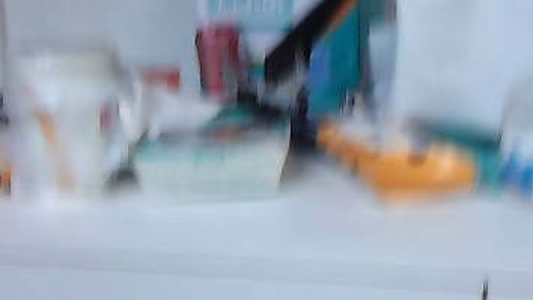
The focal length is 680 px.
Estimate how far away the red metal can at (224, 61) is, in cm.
88.6
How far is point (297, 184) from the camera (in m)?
0.592
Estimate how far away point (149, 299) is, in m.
0.479
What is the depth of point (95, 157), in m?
0.556
